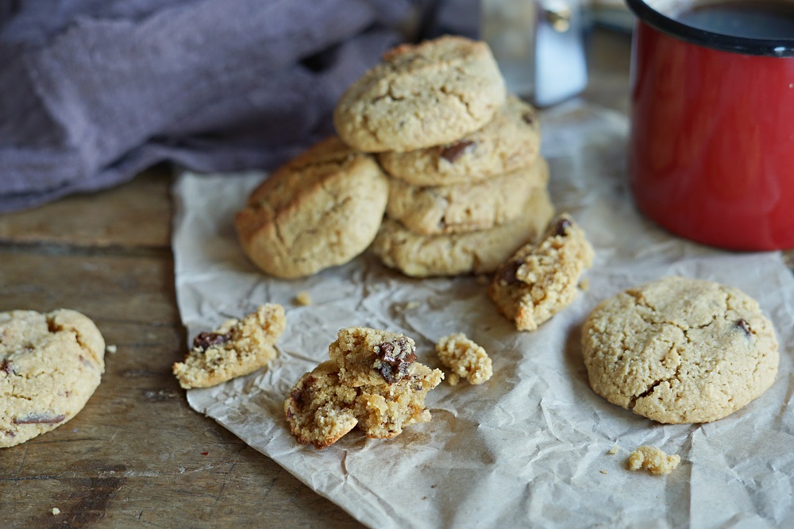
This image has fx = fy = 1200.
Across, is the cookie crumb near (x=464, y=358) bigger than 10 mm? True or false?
True
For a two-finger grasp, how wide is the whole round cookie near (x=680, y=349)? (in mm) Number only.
64
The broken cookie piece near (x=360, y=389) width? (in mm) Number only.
51
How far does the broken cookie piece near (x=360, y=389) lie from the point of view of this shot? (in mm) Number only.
386
